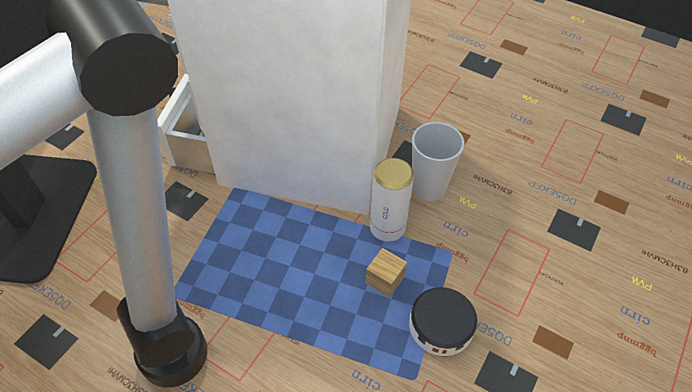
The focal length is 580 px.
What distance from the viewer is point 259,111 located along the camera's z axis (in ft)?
2.49

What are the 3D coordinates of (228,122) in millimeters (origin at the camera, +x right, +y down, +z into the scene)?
(-159, -99, 792)

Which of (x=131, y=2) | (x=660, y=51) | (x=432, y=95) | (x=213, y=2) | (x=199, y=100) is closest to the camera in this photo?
(x=131, y=2)

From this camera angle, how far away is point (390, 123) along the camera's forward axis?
91.1 centimetres

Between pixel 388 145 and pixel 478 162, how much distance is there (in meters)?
0.15

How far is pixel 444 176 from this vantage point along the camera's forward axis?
847 mm

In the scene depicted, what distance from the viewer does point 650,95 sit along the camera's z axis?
104.4 cm

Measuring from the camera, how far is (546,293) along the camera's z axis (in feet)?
2.66

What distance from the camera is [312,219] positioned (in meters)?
0.88

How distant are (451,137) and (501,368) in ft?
1.07

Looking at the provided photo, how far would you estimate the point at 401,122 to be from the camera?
1000 millimetres

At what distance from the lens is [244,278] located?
81.9 cm

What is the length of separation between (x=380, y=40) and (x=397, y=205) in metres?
0.24

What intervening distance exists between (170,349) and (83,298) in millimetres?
213

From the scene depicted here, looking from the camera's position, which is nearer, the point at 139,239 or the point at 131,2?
the point at 131,2

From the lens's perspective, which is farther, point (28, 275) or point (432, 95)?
point (432, 95)

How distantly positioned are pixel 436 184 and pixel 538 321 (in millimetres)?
236

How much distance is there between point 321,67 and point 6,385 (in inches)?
21.81

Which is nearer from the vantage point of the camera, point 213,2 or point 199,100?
point 213,2

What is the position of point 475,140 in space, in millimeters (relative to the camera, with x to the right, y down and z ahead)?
(216, -92, 977)

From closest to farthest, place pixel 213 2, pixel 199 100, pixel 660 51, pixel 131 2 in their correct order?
pixel 131 2 → pixel 213 2 → pixel 199 100 → pixel 660 51

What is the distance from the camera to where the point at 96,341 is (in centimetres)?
76.3

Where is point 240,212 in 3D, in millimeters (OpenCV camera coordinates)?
(-160, 25, 886)
